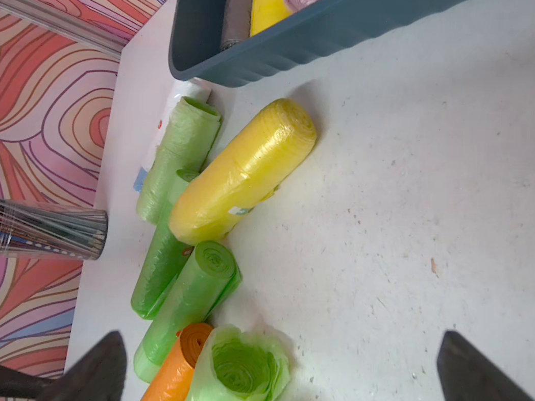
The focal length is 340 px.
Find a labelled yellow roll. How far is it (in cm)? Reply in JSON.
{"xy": [265, 152], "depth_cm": 26.1}
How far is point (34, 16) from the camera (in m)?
0.714
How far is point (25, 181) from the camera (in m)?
0.676
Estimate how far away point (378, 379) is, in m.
0.200
